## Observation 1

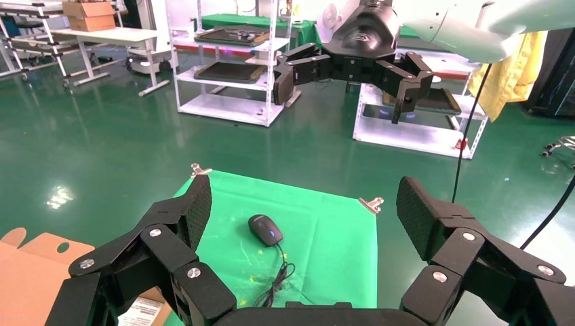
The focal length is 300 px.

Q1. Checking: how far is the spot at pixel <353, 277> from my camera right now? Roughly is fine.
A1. Depth: 0.67 m.

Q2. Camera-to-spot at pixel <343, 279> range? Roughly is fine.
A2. The spot at pixel <343, 279> sits about 0.66 m away.

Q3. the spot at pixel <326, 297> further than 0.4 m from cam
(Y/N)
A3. Y.

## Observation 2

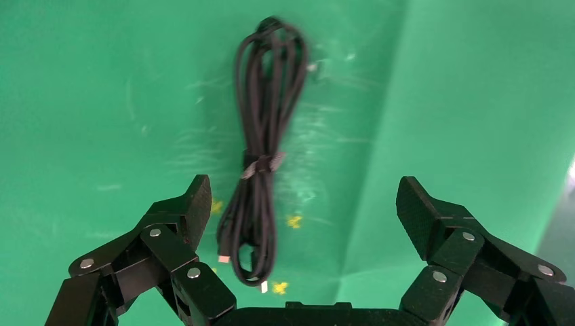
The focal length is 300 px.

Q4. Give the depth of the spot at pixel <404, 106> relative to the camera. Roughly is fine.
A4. 0.21 m, roughly.

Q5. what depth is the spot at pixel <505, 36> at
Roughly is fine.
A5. I'd say 0.20 m.

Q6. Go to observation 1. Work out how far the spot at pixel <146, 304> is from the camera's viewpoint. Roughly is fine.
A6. 0.57 m.

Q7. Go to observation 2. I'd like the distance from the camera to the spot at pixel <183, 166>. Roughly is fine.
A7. 0.22 m.

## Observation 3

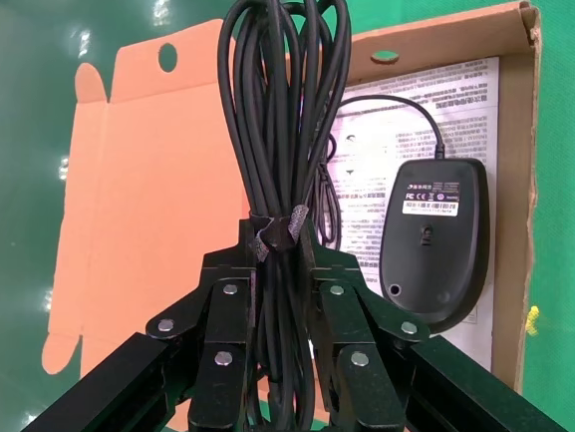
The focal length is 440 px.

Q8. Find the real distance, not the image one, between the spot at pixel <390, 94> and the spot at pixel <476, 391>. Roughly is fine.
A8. That's roughly 0.24 m.

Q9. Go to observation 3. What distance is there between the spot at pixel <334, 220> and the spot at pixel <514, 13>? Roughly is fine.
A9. Best guess: 0.15 m.

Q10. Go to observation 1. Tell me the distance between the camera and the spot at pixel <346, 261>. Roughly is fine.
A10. I'd say 0.71 m.

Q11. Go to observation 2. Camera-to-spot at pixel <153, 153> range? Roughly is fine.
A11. It's roughly 0.22 m from the lens.

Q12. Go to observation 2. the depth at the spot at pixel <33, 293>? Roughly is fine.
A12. Roughly 0.25 m.

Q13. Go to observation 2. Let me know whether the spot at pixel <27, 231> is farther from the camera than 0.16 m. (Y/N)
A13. Y.

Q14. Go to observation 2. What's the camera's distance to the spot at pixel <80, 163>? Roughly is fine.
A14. It's roughly 0.22 m from the lens.

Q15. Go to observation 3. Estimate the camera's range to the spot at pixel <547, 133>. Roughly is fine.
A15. The depth is 0.25 m.

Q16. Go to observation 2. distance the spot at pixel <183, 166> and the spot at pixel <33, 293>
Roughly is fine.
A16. It comes to 0.18 m.

